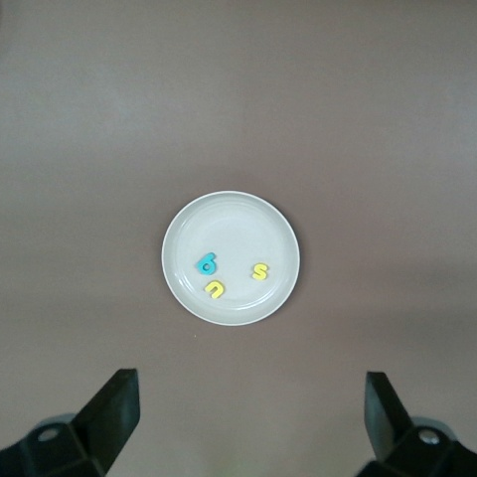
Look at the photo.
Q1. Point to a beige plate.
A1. (247,220)

